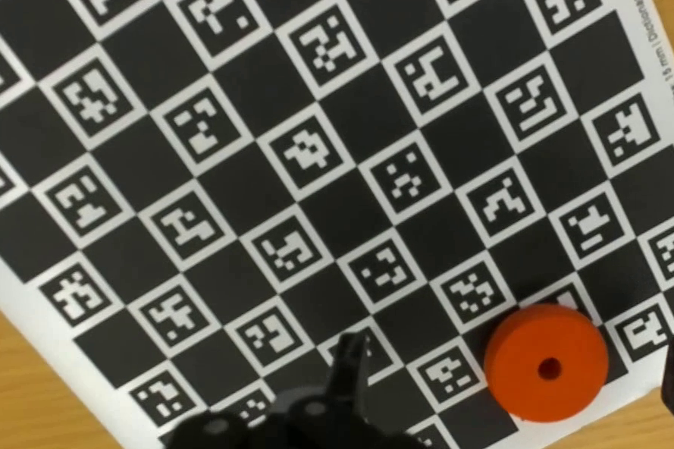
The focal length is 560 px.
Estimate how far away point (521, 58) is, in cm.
14.8
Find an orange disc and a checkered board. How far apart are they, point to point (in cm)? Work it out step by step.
Orange disc: at (547, 362), depth ≈ 17.0 cm
Checkered board: at (244, 177), depth ≈ 15.4 cm
Difference in the image plane ≈ 10.3 cm
Depth difference = 17.0 - 15.4 = 1.6 cm
Straight-line distance = sqrt(difference in the image plane^2 + depth difference^2) = sqrt(10.3^2 + 1.6^2) = 10.4 cm
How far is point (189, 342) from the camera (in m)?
0.168
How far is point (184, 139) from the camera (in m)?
0.150
